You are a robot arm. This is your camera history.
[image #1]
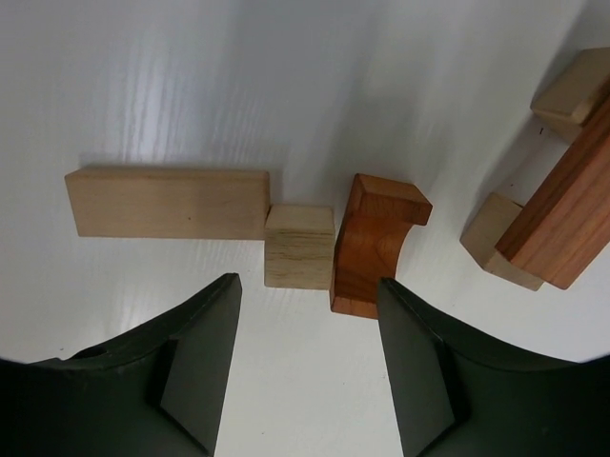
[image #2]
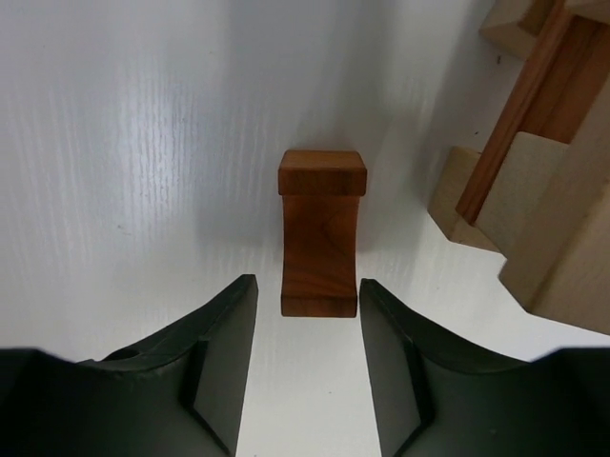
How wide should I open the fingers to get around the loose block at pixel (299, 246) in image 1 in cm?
2.9
